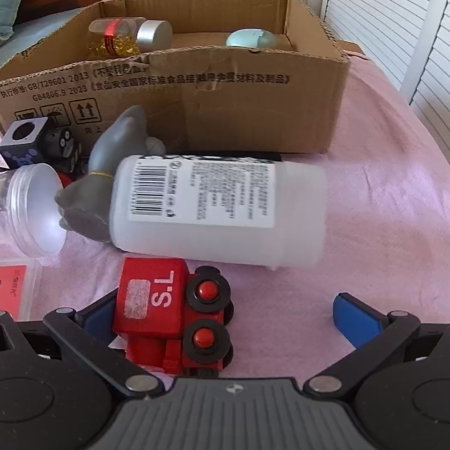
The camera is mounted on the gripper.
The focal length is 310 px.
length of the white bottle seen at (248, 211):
8.1 centimetres.
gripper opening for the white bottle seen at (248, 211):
3.9 centimetres.
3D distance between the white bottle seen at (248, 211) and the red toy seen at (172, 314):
4.7 centimetres.
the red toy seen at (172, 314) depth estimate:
10.9 centimetres.
